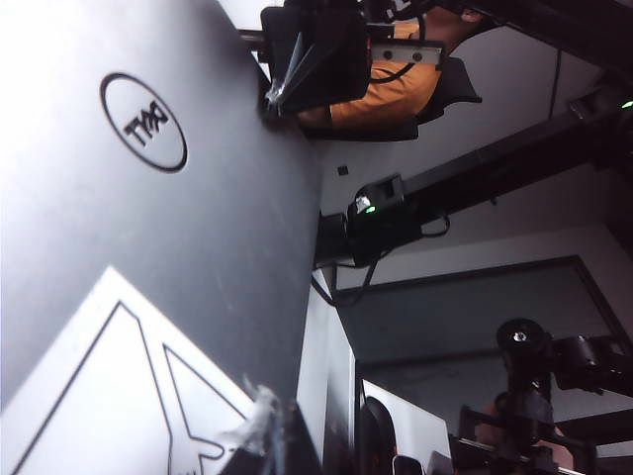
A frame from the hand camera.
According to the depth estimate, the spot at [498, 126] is 7.7 ft from the camera.
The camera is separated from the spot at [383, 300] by 9.2 ft.
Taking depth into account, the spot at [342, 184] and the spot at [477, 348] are 4.0 ft apart.
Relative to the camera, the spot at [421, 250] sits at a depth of 10.0 ft.
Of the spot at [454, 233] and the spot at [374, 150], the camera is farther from the spot at [454, 233].
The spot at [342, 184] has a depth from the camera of 8.8 ft.
